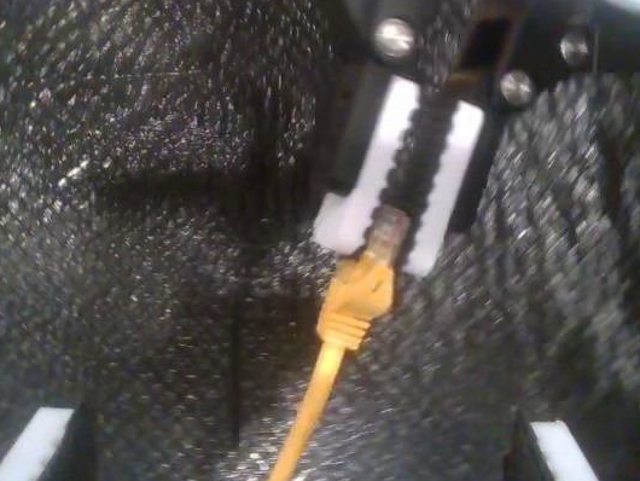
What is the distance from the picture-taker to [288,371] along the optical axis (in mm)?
421

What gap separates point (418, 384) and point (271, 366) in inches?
3.43

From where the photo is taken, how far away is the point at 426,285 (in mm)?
439

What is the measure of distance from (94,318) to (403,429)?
187 mm

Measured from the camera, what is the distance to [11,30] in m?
0.42

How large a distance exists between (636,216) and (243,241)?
0.799 ft

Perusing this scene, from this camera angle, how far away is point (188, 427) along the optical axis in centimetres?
40.8

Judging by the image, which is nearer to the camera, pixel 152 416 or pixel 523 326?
pixel 152 416

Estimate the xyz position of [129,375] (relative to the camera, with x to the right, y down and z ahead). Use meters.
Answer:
(-0.106, 0.075, 0.408)

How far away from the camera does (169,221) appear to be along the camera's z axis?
0.42 metres

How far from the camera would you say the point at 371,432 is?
1.390ft

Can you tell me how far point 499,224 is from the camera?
0.45 metres

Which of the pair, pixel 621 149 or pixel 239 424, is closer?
pixel 239 424

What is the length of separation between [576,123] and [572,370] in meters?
0.15

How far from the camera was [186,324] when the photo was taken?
1.364 ft

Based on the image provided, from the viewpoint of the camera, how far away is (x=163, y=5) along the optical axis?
438 mm

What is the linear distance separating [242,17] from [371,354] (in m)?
0.21

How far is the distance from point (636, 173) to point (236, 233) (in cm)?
25.1

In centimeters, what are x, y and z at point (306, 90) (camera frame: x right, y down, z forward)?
(-0.8, -9.0, 44.2)

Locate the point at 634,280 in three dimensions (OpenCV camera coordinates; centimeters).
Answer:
(19.3, 2.5, 45.8)

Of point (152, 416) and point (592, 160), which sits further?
point (592, 160)
